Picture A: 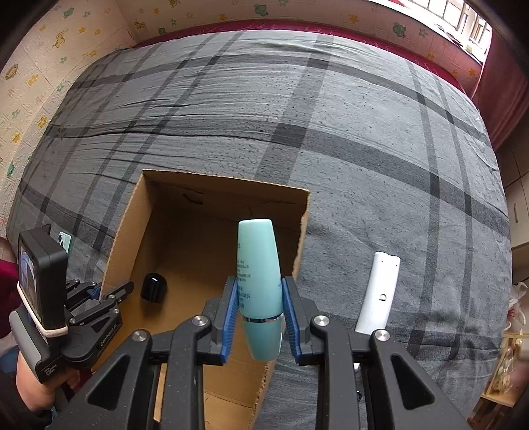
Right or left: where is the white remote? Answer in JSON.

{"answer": "right"}

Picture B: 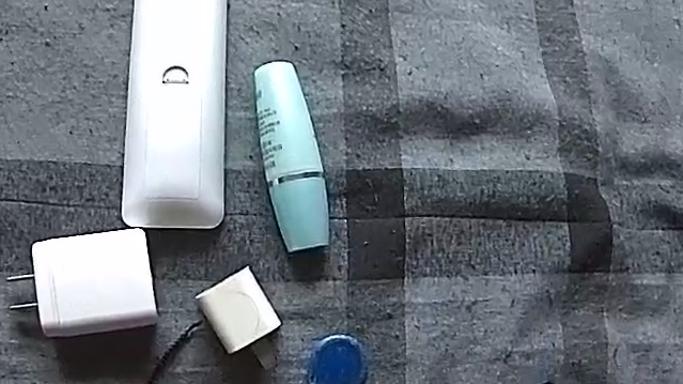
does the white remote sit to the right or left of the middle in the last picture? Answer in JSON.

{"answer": "left"}

